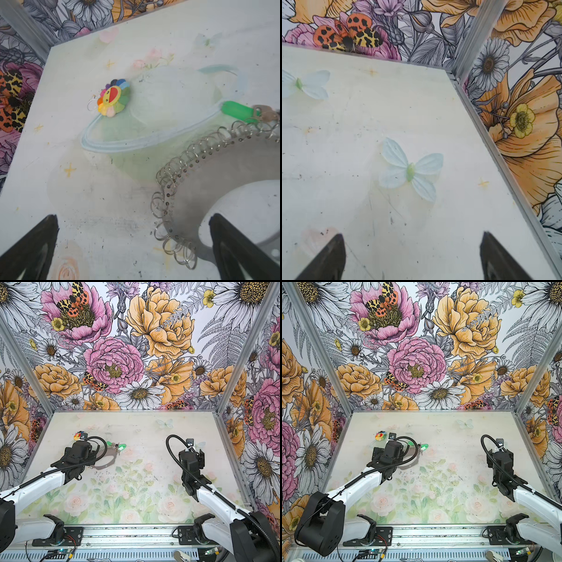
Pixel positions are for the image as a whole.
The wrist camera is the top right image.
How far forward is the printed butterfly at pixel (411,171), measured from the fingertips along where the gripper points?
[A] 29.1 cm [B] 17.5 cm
[B]
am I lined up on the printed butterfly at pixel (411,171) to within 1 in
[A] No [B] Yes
[A]
